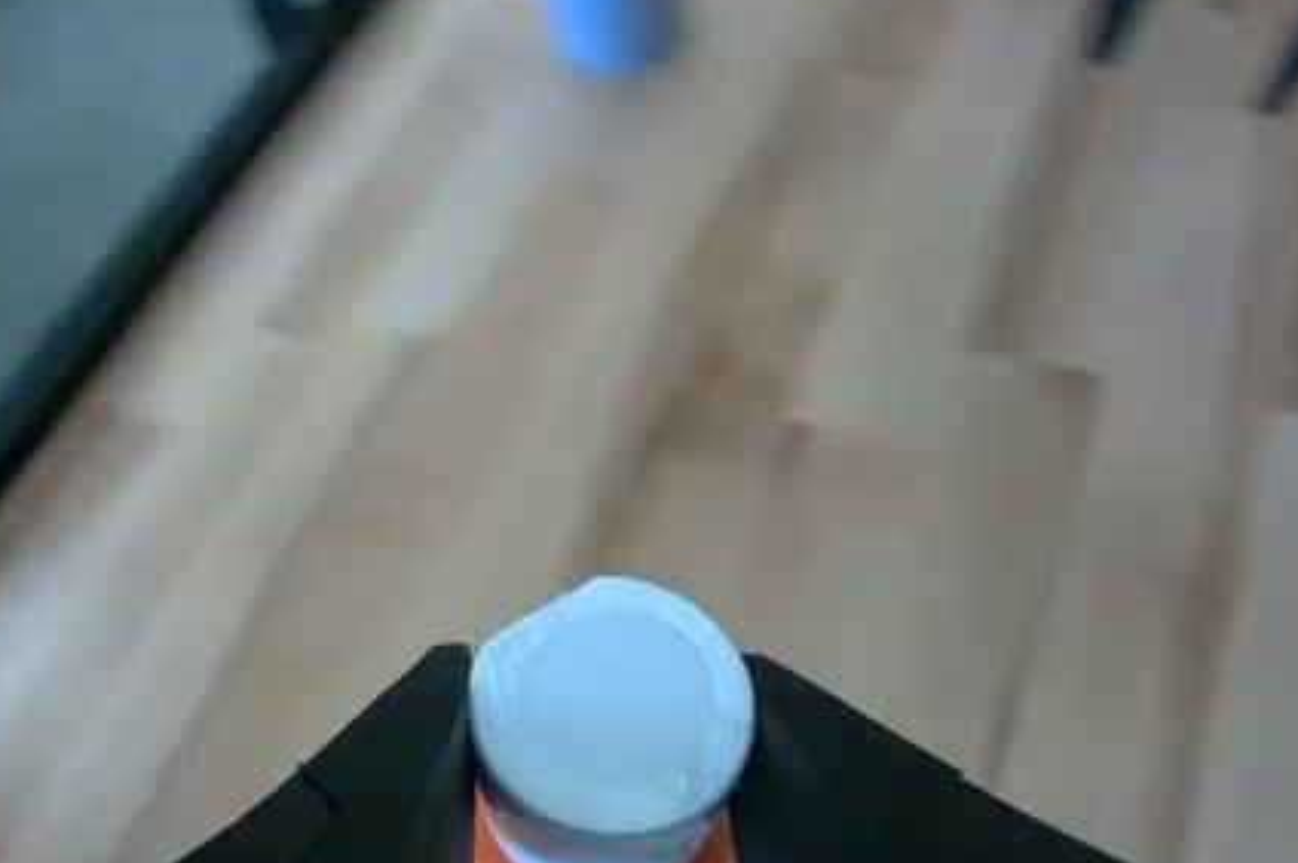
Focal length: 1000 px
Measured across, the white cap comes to 1.0 in.
